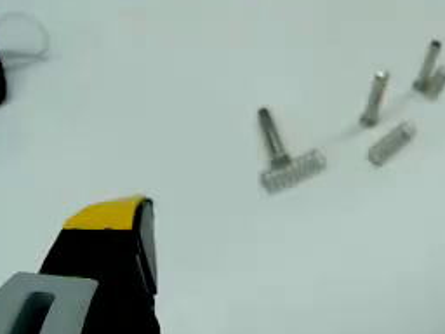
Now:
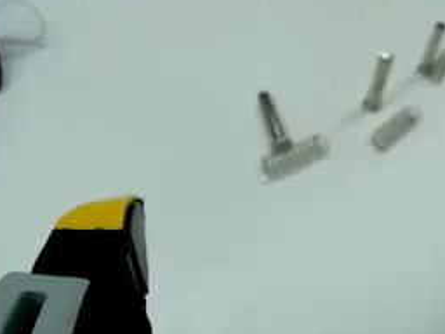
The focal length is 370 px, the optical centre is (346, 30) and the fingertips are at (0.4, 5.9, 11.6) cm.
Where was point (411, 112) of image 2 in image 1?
[405, 128]
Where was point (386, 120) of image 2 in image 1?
[383, 136]
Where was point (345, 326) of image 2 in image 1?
[342, 332]
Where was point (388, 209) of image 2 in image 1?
[384, 221]
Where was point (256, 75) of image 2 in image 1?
[255, 91]
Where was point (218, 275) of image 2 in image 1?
[219, 282]
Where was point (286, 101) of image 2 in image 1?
[284, 116]
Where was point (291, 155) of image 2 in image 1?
[289, 170]
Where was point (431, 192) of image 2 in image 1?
[427, 204]
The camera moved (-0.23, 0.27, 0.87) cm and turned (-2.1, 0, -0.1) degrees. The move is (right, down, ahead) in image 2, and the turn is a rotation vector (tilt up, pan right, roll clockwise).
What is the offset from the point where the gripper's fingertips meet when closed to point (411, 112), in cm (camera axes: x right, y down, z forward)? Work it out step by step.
Match in image 1: (405, 128)
Lens distortion: small
Corrected for the turn = (405, 128) rotated by (2.1, 0, 0.1) degrees = (404, 114)
Disparity in x = 404 − 411 = -7 px, too small to triangulate
Estimated depth ≈ 31.3 cm
Right of the camera ≈ 5.6 cm
Down from the camera ≈ 7.2 cm
Offset = (right, down, depth) − fingertips = (5.6, 7.2, 31.3) − (0.4, 5.9, 11.6) = (5.2, 1.3, 19.7) cm
If I closed now, would that point be between the fingertips? no
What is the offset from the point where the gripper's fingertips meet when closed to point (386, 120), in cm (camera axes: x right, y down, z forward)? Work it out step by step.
Match in image 1: (383, 136)
Lens distortion: small
Corrected for the turn = (383, 136) rotated by (2.1, 0, 0.1) degrees = (382, 122)
Disparity in x = 382 − 386 = -4 px, too small to triangulate
Estimated depth ≈ 31.4 cm
Right of the camera ≈ 3.5 cm
Down from the camera ≈ 7.9 cm
Offset = (right, down, depth) − fingertips = (3.5, 7.9, 31.4) − (0.4, 5.9, 11.6) = (3.1, 2.0, 19.8) cm
If I closed now, would that point be between the fingertips? no
